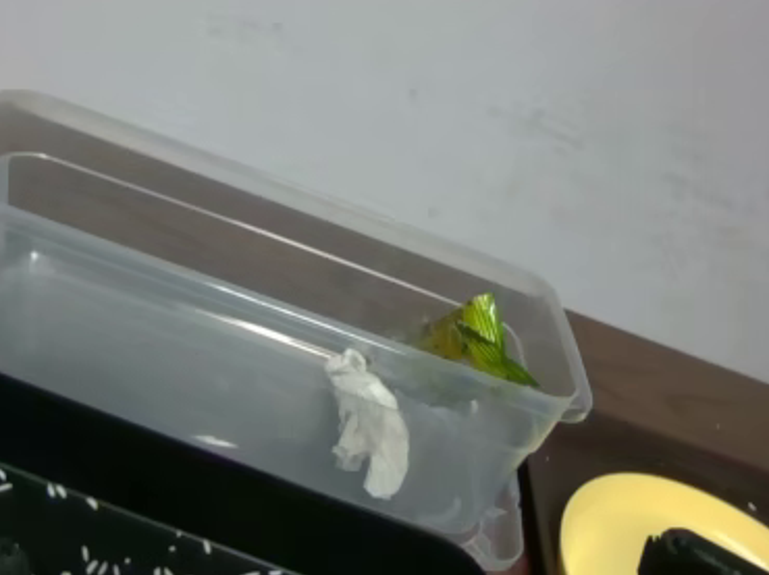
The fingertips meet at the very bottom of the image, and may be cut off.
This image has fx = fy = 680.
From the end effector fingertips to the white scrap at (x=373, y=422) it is 20 centimetres.
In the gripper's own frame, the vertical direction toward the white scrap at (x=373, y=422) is down.
